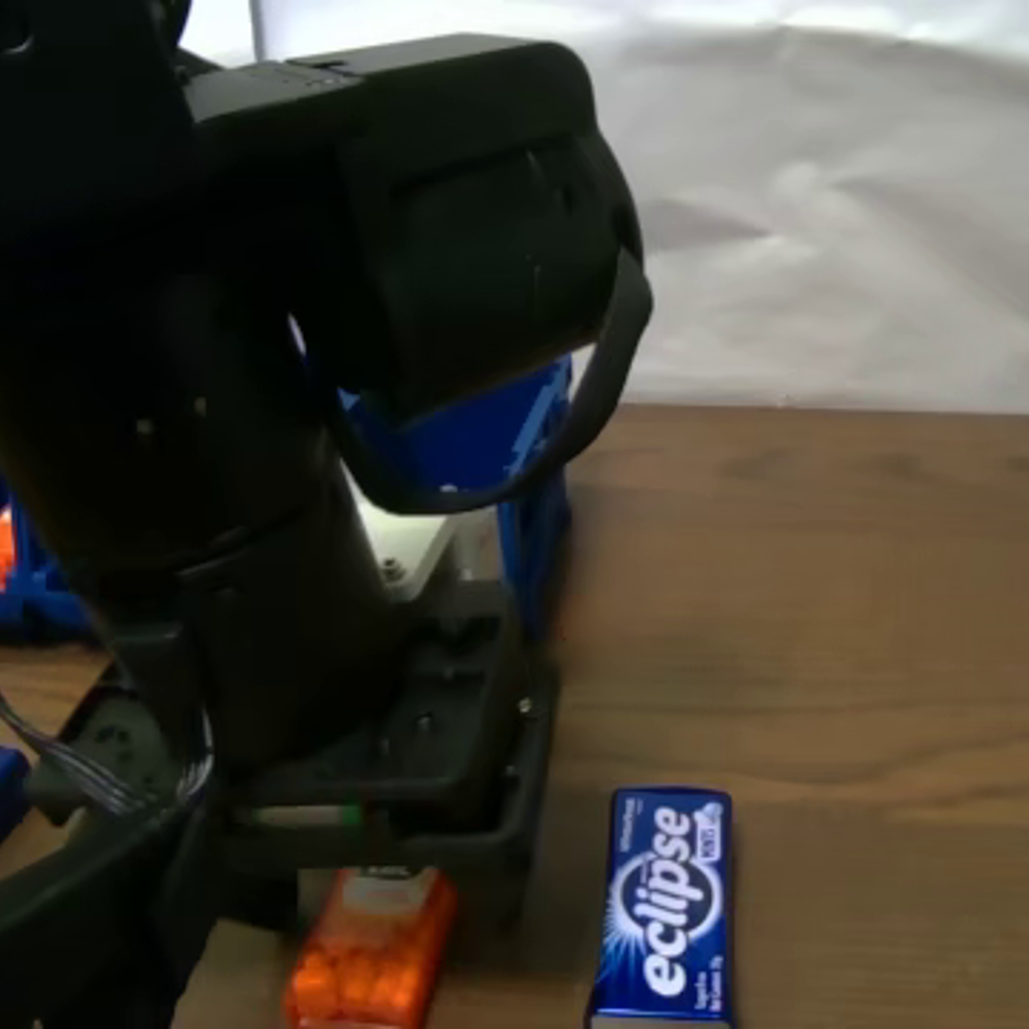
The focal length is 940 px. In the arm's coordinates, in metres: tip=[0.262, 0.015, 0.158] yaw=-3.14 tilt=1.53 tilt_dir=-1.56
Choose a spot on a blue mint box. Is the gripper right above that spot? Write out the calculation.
Blue mint box: pixel (667, 944)
Going straight down, the gripper lands: below the picture
Offset right in the picture ≈ -0.002 m
Offset up in the picture ≈ 0.088 m
Picture right, in the arm's axes = (cos(yaw), sin(yaw)) = (cos(-3.14), sin(-3.14)) = (-1.000, -0.002)
Picture up, in the arm's axes = (-sin(yaw), cos(yaw)) = (0.002, -1.000)
Move = offset right * picture right + offset up * picture up = -0.002 * (-1.000, -0.002) + 0.088 * (0.002, -1.000) = (0.002, -0.088) m
Goal = tip + move = (0.262, 0.015) + (0.002, -0.088) = (0.264, -0.073) m
Distance to move = sqrt(0.002^2 + (-0.088)^2) = 0.088 m
Lined up (within 0.02 m)? 0.088 >= 0.02, so no
